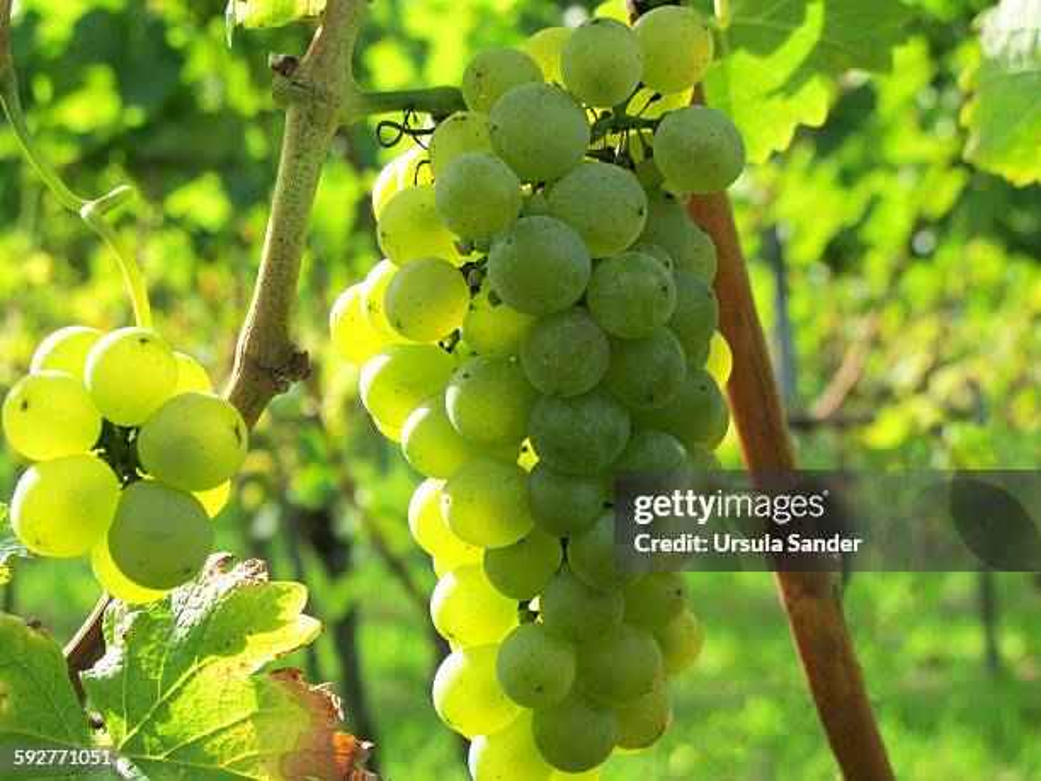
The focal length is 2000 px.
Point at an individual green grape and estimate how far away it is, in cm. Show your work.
Position in the image: (193, 441)
Endpoints: (138, 453), (247, 431)
Size in the image = √((247 - 138)² + (453 - 431)²) = 111 px
Real size ≈ 1.5 cm
Depth = focal length × real size / size in the image = 2000 × 1.5 / 111 = 27.0 cm
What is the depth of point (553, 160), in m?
0.29
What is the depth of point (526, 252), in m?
0.28
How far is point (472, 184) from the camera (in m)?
0.28
